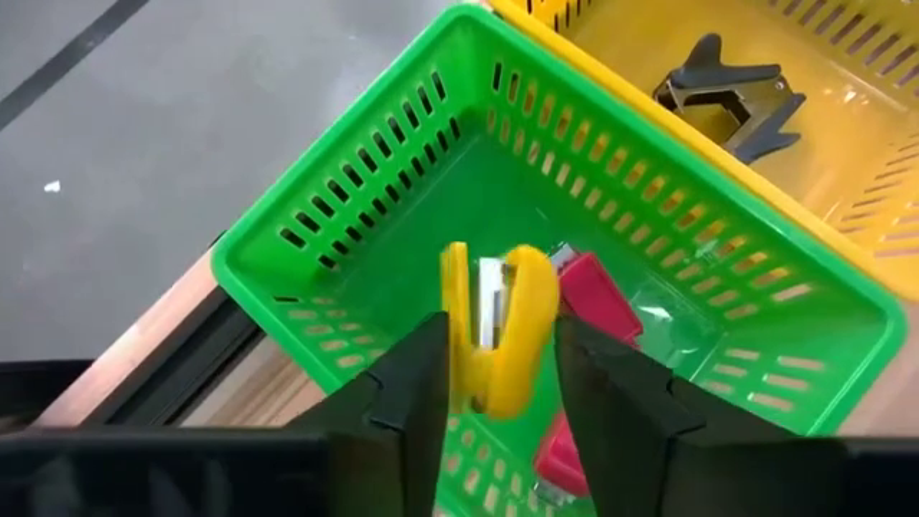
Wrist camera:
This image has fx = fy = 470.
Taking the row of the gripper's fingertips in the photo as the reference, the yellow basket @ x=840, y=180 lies above it.
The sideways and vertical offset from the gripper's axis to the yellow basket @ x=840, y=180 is 13.5 cm to the right and 2.5 cm up.
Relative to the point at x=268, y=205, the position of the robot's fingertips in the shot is lower.
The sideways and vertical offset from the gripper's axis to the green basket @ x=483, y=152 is 0.2 cm to the left and 3.3 cm up.
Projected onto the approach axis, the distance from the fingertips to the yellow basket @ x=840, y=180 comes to 8.1 cm.
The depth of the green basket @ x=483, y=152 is 18.9 cm.
